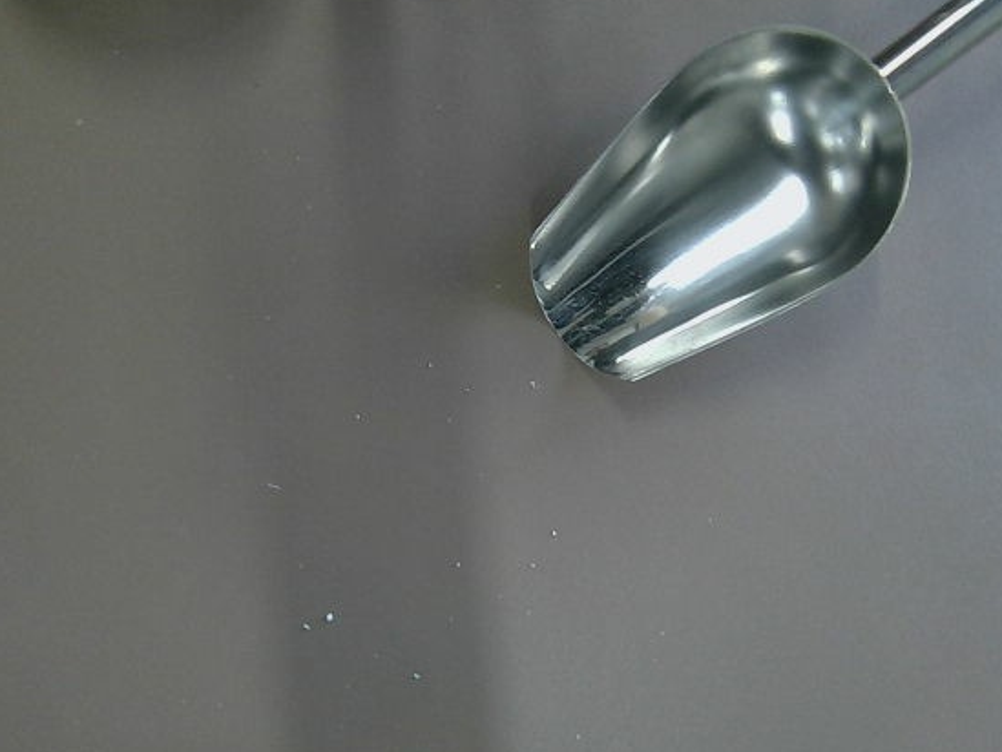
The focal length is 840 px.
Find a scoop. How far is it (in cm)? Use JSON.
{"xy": [730, 196], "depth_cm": 31.4}
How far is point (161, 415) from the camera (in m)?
0.360
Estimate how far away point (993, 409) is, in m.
0.342
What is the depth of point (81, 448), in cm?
36.3
